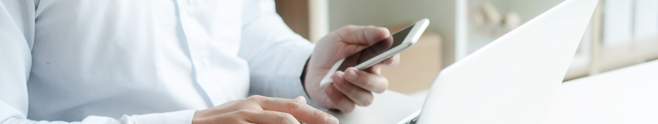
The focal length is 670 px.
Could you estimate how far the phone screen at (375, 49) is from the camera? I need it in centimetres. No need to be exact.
75 centimetres
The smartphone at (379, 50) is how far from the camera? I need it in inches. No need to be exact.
29 inches
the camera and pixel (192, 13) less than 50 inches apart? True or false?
True
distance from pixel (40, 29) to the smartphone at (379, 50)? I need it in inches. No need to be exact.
14 inches
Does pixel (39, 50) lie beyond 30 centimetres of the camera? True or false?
True
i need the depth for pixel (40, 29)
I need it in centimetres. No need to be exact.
65 centimetres
